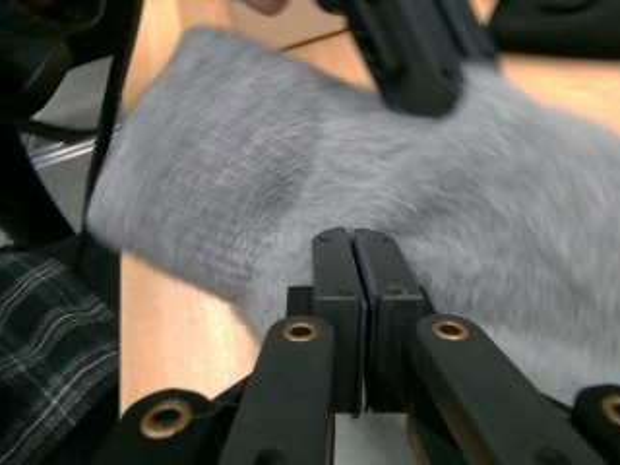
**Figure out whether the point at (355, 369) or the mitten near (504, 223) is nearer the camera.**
point at (355, 369)

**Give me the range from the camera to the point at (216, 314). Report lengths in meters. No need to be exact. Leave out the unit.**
0.21

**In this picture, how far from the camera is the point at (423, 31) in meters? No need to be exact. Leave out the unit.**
0.08

